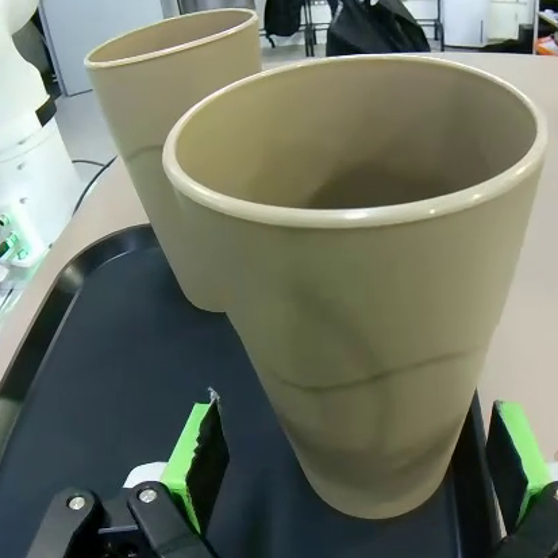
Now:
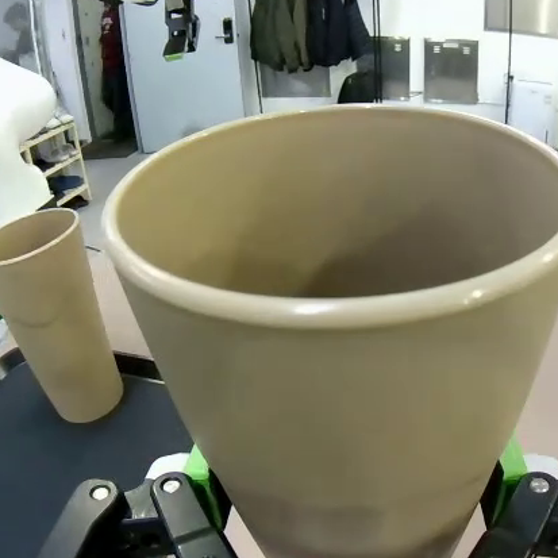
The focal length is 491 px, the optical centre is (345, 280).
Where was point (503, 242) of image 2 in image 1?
moved
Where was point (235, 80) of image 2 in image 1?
[156, 4]
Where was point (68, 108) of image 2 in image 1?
out of view
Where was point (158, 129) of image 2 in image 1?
[79, 68]
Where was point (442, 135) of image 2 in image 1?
moved
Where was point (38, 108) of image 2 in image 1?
out of view
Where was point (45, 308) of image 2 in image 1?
hidden
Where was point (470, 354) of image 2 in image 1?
on the gripper
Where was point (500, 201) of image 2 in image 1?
moved
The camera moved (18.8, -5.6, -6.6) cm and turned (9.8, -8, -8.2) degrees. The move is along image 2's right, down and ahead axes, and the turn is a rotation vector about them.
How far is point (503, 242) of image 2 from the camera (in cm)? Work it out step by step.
Same point in image 1: it moved, so can't triangulate
Depth ≈ 10.0 cm
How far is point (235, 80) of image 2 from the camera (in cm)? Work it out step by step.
Same point in image 1: (156, 4)
Lens distortion: too large to triangulate
Depth ≈ 364.3 cm
